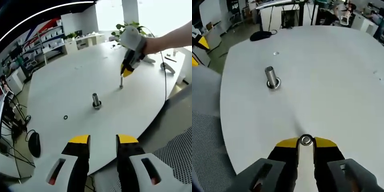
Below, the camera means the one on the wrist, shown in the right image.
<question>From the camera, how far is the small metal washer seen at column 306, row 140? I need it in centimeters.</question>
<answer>That's 11.7 centimeters.</answer>
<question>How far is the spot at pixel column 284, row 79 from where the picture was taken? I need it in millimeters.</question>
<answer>250 millimeters or so.</answer>
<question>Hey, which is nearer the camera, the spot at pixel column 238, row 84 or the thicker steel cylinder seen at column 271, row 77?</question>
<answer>The thicker steel cylinder seen at column 271, row 77 is nearer the lens.</answer>
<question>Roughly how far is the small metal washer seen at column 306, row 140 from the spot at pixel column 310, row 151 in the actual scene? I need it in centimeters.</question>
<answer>Somewhere around 7.5 centimeters.</answer>
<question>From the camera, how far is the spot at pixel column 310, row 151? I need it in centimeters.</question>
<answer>Close to 16.4 centimeters.</answer>
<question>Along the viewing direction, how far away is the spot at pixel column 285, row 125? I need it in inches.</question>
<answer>The depth is 7.7 inches.</answer>
